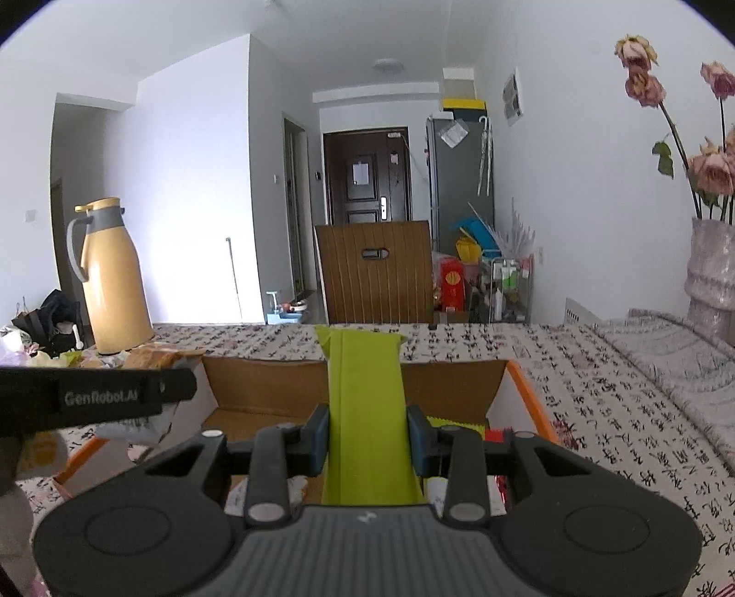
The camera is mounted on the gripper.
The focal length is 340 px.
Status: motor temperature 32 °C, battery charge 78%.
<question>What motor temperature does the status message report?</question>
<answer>The motor temperature is reported as 32 °C.</answer>
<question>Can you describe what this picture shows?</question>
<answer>A black gripper holds a green item above an open cardboard box on a patterned tabletop, with a yellow jug, a vase of flowers and a white-walled room with a dark door around it.</answer>
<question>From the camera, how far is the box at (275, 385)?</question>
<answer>About 0.35 m</answer>
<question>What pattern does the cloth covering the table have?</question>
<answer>Small dark and reddish branching floral print</answer>
